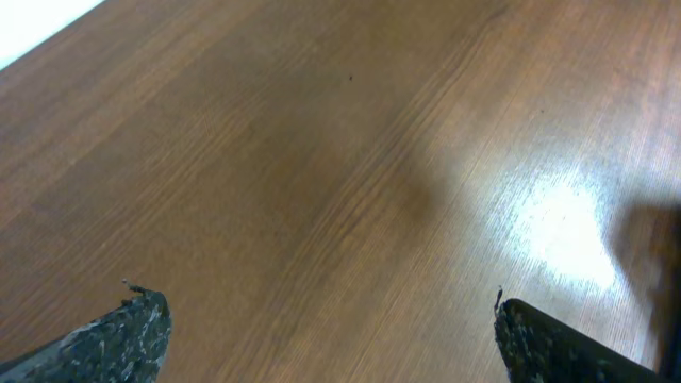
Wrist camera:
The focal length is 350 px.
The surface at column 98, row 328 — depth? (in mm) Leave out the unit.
70
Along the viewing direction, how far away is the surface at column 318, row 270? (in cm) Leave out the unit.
33.1
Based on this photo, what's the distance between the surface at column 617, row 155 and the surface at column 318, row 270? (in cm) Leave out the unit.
39.6
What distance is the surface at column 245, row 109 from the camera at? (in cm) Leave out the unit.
38.9
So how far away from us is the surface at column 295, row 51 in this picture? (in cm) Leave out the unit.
42.8
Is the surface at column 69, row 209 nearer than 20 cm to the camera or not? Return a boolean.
False
